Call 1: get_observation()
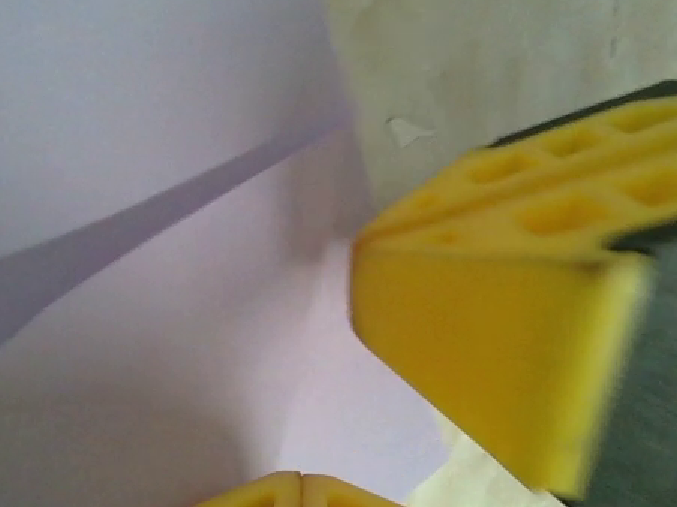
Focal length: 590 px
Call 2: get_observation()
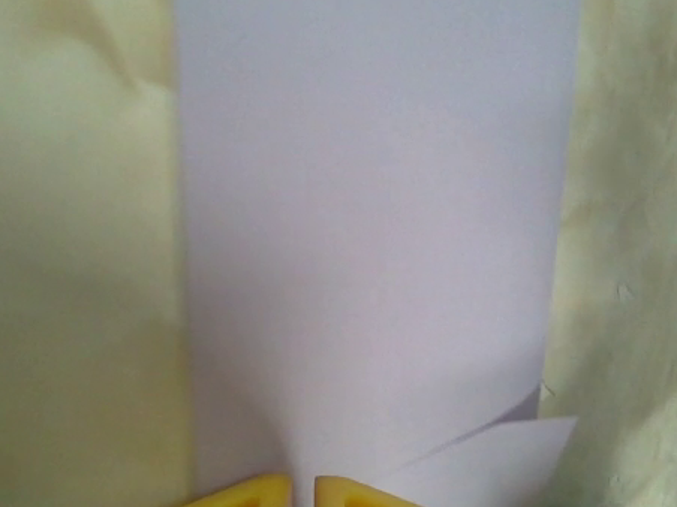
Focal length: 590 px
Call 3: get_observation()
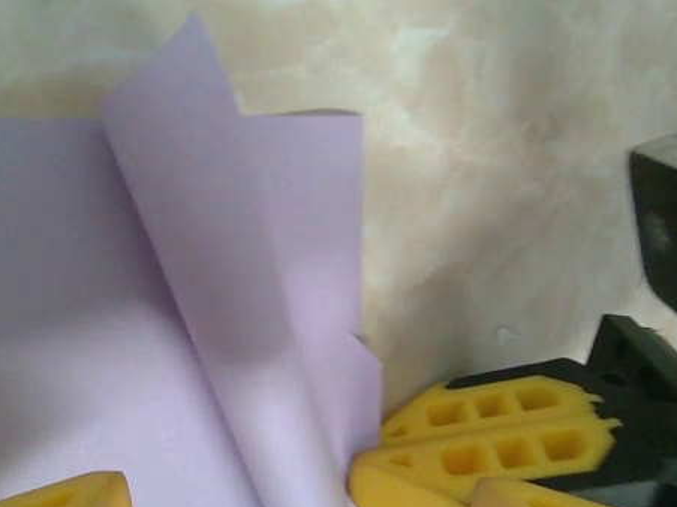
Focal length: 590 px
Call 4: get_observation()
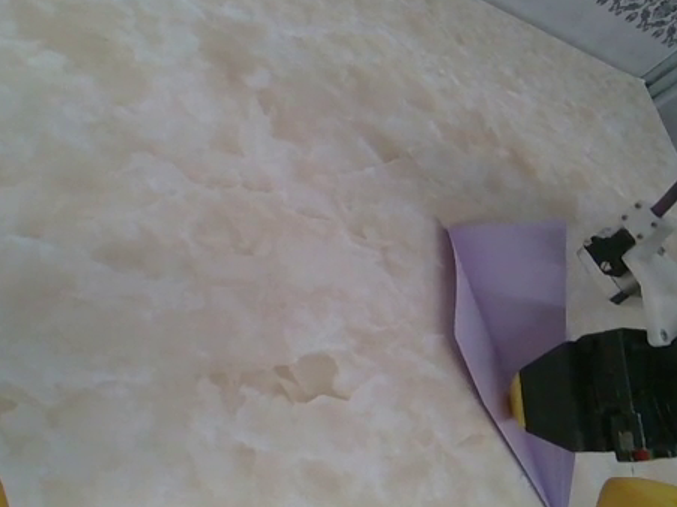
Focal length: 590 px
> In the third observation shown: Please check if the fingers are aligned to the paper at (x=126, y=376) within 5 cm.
Yes
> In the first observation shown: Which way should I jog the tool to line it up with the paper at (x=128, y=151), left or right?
Left, I think.
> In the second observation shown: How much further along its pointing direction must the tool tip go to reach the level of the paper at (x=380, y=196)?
Close to 2.6 cm.
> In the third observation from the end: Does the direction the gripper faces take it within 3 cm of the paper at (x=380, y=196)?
No
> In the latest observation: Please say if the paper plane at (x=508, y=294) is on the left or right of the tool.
Right, no doubt.
